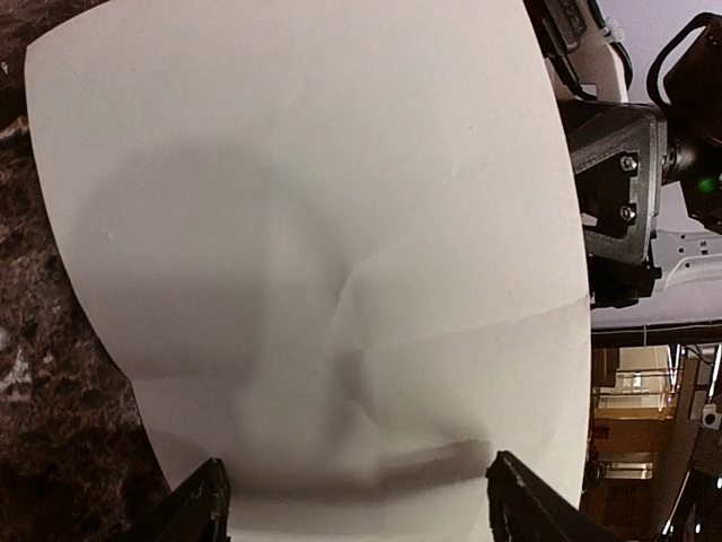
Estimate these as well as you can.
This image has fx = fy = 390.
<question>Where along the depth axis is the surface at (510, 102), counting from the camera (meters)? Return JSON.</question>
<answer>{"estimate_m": 0.085}</answer>
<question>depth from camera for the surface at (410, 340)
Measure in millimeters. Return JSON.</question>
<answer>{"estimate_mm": 92}</answer>
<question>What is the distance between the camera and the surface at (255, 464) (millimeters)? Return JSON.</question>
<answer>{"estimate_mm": 95}</answer>
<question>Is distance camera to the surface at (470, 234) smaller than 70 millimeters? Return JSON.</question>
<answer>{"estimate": false}</answer>
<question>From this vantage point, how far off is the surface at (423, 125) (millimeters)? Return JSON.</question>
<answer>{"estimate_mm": 86}</answer>
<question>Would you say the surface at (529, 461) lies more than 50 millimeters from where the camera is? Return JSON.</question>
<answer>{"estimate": true}</answer>
